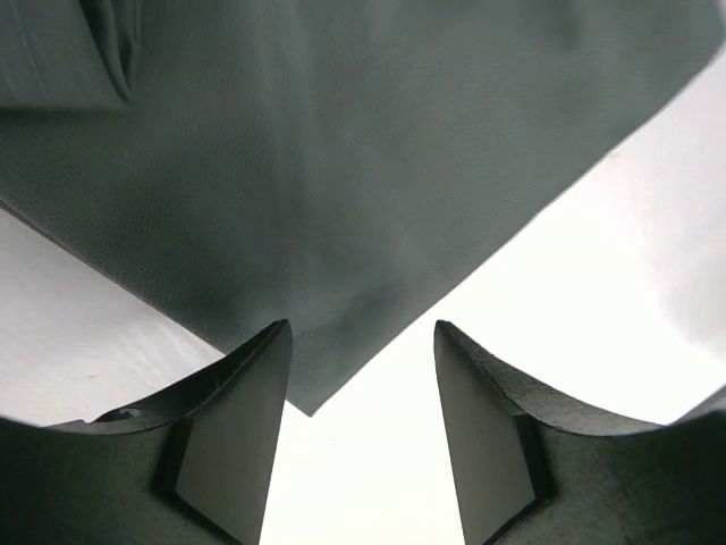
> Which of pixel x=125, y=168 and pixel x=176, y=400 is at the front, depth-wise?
pixel x=176, y=400
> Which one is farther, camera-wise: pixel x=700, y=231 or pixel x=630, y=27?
pixel x=700, y=231
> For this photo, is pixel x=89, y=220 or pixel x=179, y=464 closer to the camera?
pixel x=179, y=464
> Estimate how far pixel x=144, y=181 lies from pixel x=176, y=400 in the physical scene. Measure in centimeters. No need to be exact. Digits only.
8
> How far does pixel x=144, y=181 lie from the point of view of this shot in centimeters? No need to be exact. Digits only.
13
